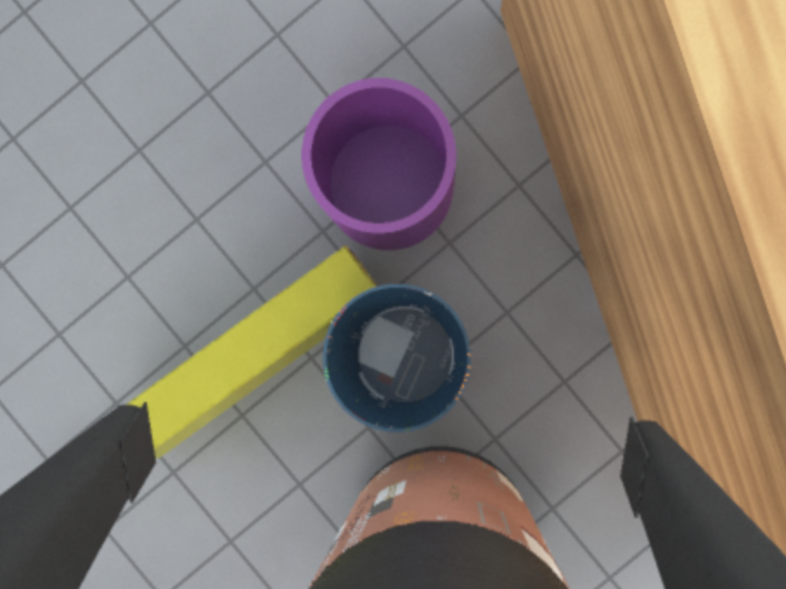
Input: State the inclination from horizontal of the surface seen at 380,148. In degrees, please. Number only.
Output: 0
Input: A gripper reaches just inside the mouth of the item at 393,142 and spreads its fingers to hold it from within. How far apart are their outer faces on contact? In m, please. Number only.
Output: 0.043
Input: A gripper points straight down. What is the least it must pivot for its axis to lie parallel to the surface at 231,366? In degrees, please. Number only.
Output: 90
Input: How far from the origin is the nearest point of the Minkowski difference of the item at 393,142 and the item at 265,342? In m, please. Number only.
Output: 0.005
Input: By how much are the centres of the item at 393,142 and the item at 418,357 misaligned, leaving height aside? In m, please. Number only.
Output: 0.065
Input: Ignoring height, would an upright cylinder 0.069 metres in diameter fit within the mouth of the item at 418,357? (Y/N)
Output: N
